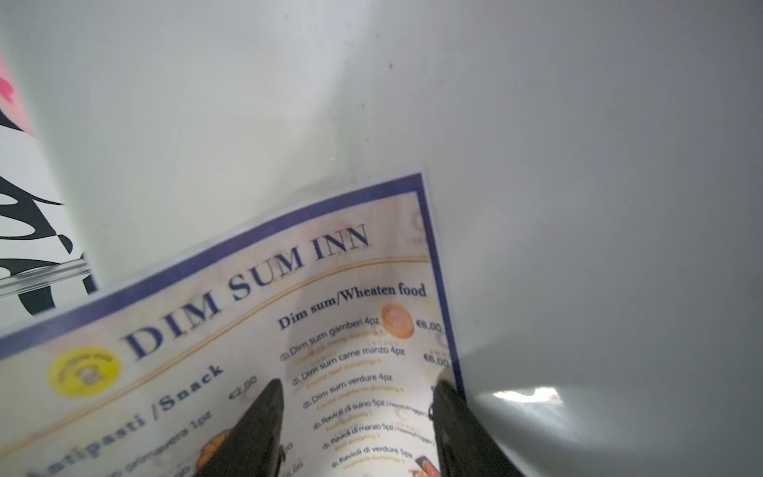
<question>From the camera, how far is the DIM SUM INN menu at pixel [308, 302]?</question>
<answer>3.9 inches</answer>
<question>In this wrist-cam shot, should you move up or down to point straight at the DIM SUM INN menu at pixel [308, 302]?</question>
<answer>up</answer>
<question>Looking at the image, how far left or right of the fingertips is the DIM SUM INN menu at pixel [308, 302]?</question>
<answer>left by 0.9 inches</answer>
